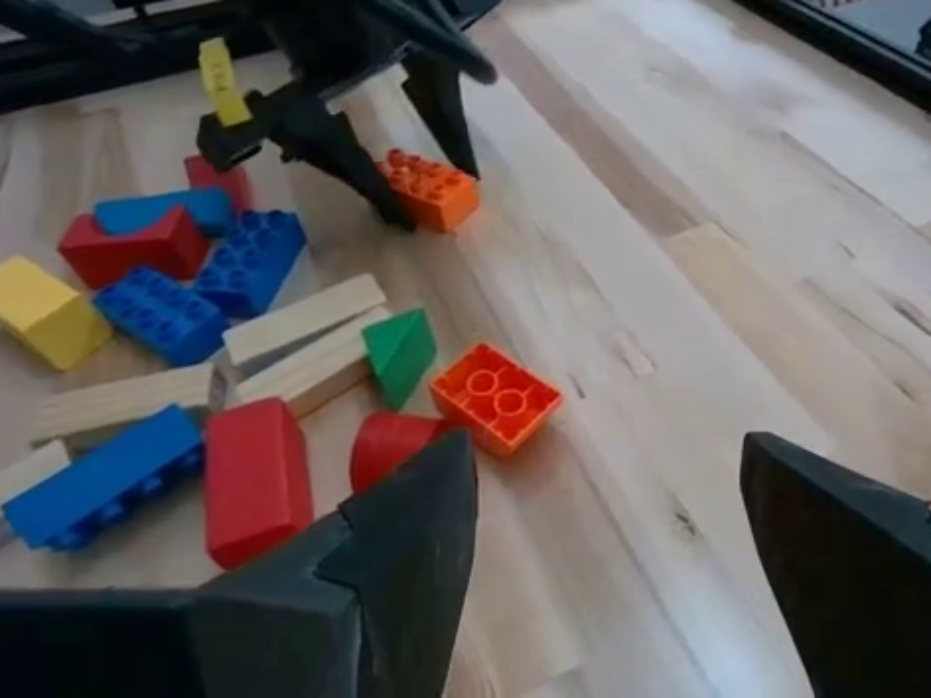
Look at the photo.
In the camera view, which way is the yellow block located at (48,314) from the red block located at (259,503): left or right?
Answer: left
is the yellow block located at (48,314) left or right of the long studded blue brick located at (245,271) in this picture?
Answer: left
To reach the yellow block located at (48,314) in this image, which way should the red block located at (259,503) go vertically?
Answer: up
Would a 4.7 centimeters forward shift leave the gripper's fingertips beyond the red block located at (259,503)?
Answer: No.
